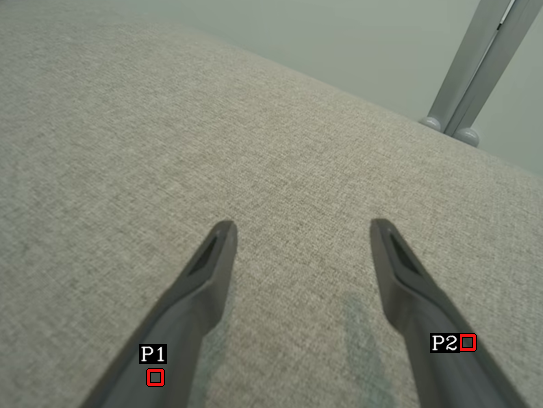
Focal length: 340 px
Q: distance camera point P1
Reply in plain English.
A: That's 6.2 cm.
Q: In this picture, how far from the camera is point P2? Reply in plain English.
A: About 6.3 cm from the camera.
